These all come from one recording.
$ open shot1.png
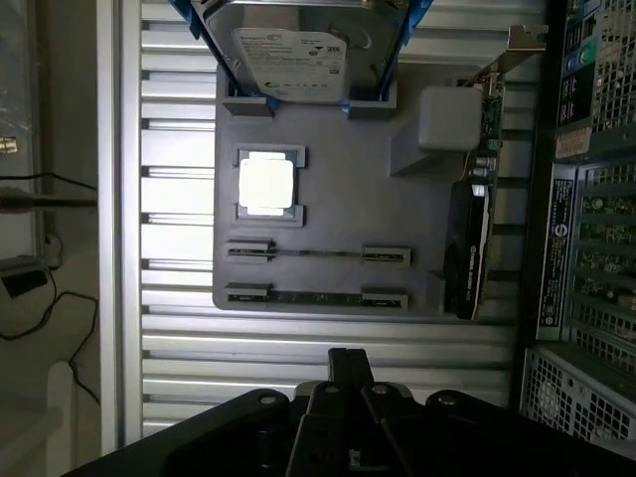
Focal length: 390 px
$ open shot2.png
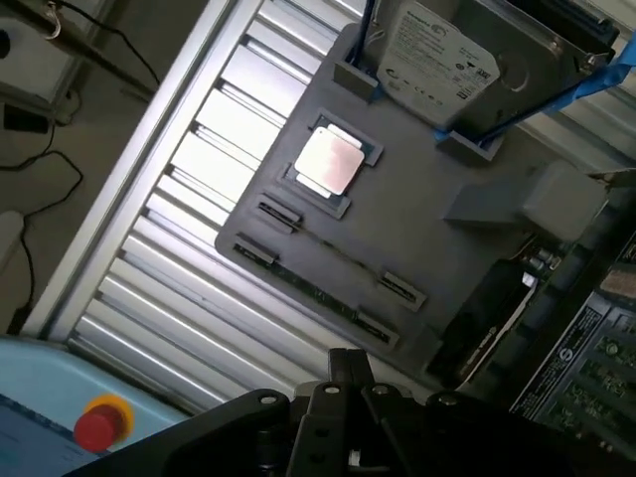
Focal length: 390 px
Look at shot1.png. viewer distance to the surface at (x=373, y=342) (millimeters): 339
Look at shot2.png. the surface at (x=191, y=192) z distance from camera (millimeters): 318
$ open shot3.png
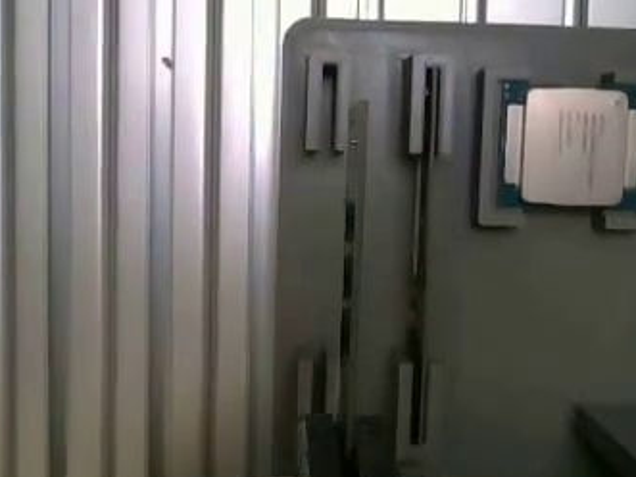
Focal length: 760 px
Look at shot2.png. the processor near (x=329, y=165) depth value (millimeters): 292
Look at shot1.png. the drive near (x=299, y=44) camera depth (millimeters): 210
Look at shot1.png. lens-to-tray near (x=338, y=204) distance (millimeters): 321
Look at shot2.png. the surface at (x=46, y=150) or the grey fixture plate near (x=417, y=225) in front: grey fixture plate near (x=417, y=225)
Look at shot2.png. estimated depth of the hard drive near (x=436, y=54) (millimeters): 207
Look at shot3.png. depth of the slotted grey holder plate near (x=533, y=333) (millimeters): 296
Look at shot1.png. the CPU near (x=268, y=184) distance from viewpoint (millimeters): 308
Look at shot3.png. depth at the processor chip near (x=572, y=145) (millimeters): 276
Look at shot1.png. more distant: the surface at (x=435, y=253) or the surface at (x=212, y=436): surface at (x=435, y=253)
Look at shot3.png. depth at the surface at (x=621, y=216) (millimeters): 282
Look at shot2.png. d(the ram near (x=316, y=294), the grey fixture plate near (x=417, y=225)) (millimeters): 97
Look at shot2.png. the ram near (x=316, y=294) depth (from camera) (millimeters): 310
